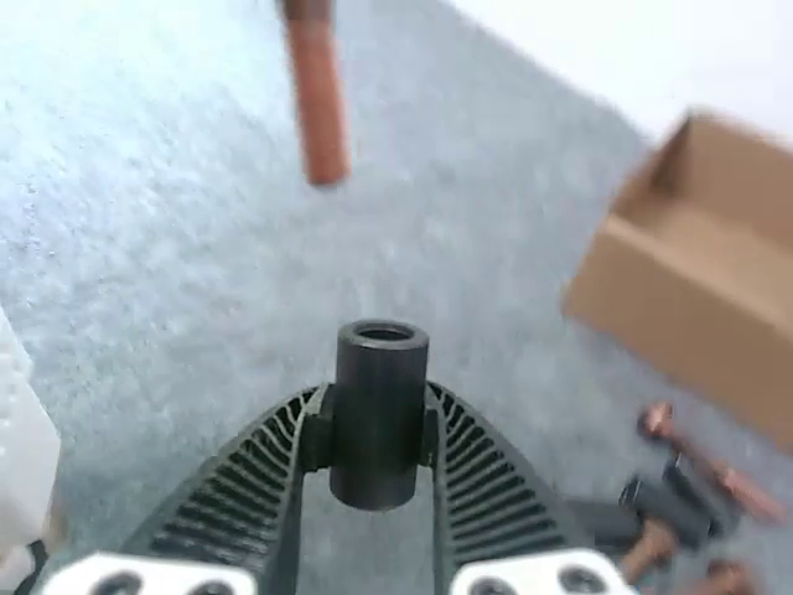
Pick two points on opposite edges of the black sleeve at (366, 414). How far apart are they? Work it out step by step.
Real size ≈ 2.0 cm
Edges: (331, 413), (424, 417)
Apparent size = √((424 − 331)² + (417 − 413)²) = 93 px
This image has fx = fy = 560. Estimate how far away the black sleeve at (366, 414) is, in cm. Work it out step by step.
Distance = focal length × real size ÷ apparent size = 560 × 2.0 ÷ 93 = 12.0 cm
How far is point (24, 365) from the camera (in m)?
0.17
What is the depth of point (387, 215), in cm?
37.5
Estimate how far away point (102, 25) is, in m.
0.48
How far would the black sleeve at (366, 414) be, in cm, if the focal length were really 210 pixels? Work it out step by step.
Distance = focal length × real size ÷ apparent size = 210 × 2.0 ÷ 93 = 4.5 cm
